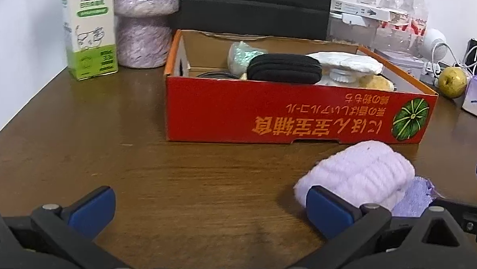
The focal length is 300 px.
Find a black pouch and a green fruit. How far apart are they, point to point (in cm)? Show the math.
Black pouch: at (296, 68), depth ≈ 26.2 cm
Green fruit: at (409, 119), depth ≈ 30.4 cm
Offset in the image plane ≈ 16.9 cm
Depth offset = 30.4 − 26.2 = 4.2 cm
Straight-line distance = √(offset in the image plane² + depth offset²) = √(16.9² + 4.2²) = 17.4 cm
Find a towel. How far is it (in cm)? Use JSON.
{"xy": [367, 172], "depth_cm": 18.7}
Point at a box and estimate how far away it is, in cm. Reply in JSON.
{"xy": [204, 110], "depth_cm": 28.6}
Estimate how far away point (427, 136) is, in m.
0.347
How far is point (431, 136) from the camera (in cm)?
34.5
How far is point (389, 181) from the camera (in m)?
0.182
